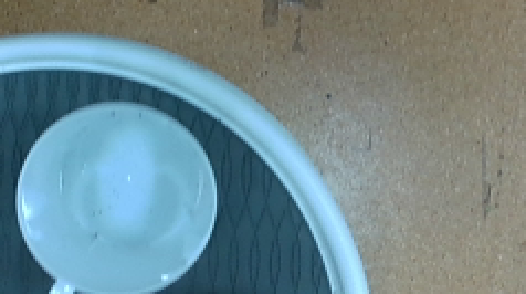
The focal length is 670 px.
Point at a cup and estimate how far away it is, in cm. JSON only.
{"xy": [118, 184], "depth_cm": 31.5}
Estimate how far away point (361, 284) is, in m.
0.317
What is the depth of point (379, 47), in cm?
50.8
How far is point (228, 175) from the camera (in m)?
0.327
